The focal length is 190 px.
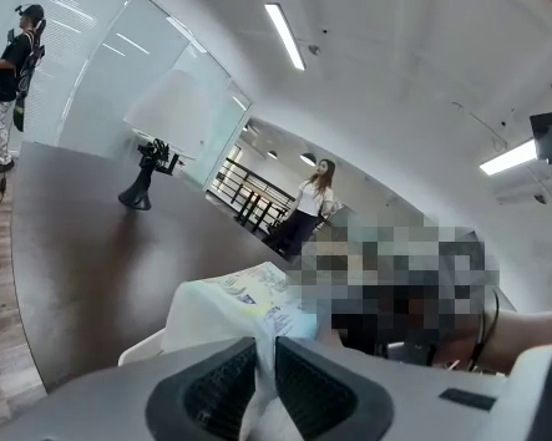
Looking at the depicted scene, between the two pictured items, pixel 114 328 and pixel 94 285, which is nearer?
pixel 114 328

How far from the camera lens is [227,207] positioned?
4.09m

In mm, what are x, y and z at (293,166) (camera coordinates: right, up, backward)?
(481, 1496, -5166)

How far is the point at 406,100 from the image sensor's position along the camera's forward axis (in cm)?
276.8

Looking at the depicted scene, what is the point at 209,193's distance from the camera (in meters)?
4.29

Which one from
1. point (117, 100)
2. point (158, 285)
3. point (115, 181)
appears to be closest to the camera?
point (158, 285)

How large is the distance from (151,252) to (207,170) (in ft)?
13.25

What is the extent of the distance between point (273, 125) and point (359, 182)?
7.426 ft

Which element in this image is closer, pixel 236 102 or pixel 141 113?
pixel 141 113

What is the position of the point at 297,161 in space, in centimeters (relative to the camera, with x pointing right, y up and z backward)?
(57.9, 162.2, -511.4)

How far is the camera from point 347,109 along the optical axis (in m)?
3.27

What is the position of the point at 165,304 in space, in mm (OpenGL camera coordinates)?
(-174, -128, -246)

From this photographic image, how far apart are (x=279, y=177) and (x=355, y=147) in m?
2.42

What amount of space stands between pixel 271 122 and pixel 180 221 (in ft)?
12.64

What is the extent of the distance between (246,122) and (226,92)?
2.971 feet

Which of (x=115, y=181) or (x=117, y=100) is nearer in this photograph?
(x=115, y=181)

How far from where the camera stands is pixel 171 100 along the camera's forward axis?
1.204ft

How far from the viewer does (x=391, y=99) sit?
292.3 centimetres

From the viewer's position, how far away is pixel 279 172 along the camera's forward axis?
528.8cm

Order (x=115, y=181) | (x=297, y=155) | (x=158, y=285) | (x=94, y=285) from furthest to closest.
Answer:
1. (x=297, y=155)
2. (x=115, y=181)
3. (x=158, y=285)
4. (x=94, y=285)

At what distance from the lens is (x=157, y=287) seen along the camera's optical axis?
26.8cm

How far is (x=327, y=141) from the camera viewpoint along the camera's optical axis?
342.2 centimetres

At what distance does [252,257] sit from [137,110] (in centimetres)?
52.8
